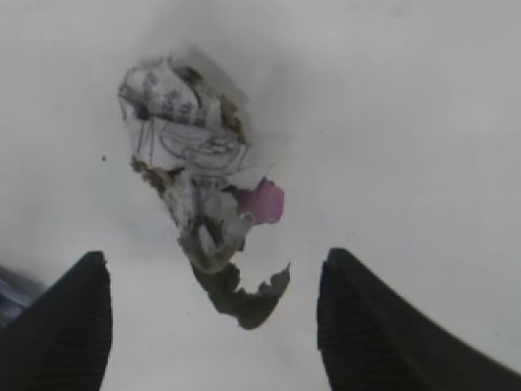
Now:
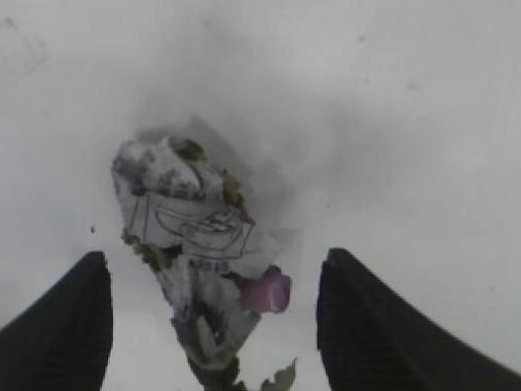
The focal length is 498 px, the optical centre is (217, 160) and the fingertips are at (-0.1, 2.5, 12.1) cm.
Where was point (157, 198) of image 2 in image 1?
[161, 122]
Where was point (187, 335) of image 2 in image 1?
[191, 245]
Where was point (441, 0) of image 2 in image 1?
out of view
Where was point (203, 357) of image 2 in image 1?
[204, 262]
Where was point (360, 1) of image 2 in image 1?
out of view
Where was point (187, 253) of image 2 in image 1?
[189, 171]
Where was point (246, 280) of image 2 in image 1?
[242, 191]
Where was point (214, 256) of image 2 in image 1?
[214, 174]
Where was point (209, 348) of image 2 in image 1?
[209, 251]
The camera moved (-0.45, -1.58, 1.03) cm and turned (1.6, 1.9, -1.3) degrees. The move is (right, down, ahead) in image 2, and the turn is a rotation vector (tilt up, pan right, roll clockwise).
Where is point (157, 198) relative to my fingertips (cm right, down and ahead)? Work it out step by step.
In image 1: (161, 122)
Lens distortion: small
With the camera's turn undone = (161, 122) rotated by (-1.6, -1.9, 1.3) degrees = (145, 134)
Shift in y = 134 - 198 = -64 px
Pixels from centre = 134 - 160 = -26 px
Depth = (focal length * move down - pixels from centre * move ahead) / shift = (498 * (-1.58) - (-26) * 1.03) / (-64) = (-786.84 - (-26.78)) / (-64) = -760.06 / (-64) = 11.9 cm
Right of the camera = (x - centre x) * depth / focal length = (157 - 217) * 11.9 / 498 = -1.4 cm
Down from the camera = (y - centre y) * depth / focal length = (198 - 160) * 11.9 / 498 = 0.9 cm
From the fingertips = (right, down, depth) - fingertips = (-1.4, 0.9, 11.9) - (-0.1, 2.5, 12.1) = (-1.3, -1.6, -0.2) cm
Between the fingers? maybe
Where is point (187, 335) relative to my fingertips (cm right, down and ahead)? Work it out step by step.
In image 1: (191, 245)
Lens distortion: small
With the camera's turn undone = (191, 245) rotated by (-1.6, -1.9, 1.3) degrees = (172, 259)
Shift in y = 259 - 335 = -76 px
Pixels from centre = 259 - 160 = 99 px
Depth = (focal length * move down - pixels from centre * move ahead) / shift = (498 * (-1.58) - 99 * 1.03) / (-76) = (-786.84 - 101.97) / (-76) = -888.81 / (-76) = 11.7 cm
Right of the camera = (x - centre x) * depth / focal length = (187 - 217) * 11.7 / 498 = -0.7 cm
Down from the camera = (y - centre y) * depth / focal length = (335 - 160) * 11.7 / 498 = 4.1 cm
From the fingertips = (right, down, depth) - fingertips = (-0.7, 4.1, 11.7) - (-0.1, 2.5, 12.1) = (-0.6, 1.6, -0.4) cm
Between the fingers? maybe
